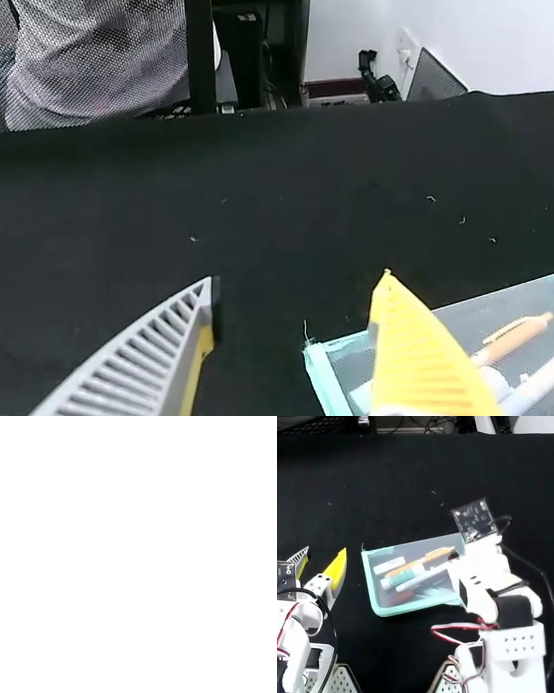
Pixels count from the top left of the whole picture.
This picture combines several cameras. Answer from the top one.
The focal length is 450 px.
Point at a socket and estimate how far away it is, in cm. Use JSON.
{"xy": [401, 49], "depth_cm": 155.3}
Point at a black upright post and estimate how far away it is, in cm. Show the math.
Location: (197, 40)
Edges: (188, 47), (212, 46)
Size in the image = √((212 − 188)² + (47 − 46)²) = 24 px
Actual size ≈ 3.3 cm
Distance = focal length × actual size ÷ size in the image = 450 × 3.3 ÷ 24 = 61.9 cm
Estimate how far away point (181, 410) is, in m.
0.098
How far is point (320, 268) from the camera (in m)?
0.347
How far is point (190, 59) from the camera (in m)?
0.621
